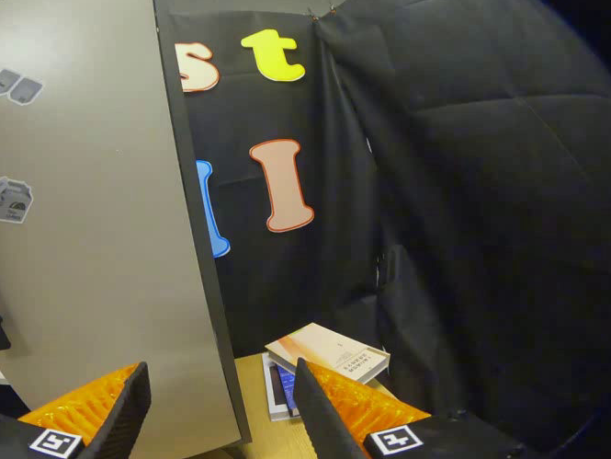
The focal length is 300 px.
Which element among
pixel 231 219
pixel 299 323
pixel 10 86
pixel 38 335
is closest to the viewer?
pixel 10 86

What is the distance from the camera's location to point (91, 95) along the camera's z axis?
0.192 meters

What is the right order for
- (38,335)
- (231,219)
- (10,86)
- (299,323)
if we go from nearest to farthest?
(10,86) → (38,335) → (231,219) → (299,323)

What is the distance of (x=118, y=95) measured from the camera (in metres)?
0.208

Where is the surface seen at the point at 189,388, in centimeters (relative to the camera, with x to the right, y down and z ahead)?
(-13.0, 22.7, 29.2)

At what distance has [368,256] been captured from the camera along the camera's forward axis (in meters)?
0.993

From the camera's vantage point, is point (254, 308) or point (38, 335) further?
point (254, 308)

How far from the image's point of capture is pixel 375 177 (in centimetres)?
96.1

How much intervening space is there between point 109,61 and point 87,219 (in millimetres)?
187

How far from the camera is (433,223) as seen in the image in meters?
0.798

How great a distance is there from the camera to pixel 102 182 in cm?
21.4

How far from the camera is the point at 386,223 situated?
98.7cm

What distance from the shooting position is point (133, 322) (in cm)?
24.5

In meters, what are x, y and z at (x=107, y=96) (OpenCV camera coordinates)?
(-0.174, -0.151, 0.203)

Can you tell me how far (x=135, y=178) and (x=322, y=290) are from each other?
32.63 inches

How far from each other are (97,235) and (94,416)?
20.8 cm

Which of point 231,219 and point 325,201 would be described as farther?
point 325,201

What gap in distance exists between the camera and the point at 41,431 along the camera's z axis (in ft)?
0.124

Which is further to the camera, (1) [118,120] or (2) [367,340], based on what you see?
(2) [367,340]

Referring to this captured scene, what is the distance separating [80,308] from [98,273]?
0.158 feet

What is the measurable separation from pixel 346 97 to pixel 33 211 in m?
0.998

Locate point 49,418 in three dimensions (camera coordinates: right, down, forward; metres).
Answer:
(-0.081, 0.076, 0.050)

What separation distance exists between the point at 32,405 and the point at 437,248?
97.6 centimetres
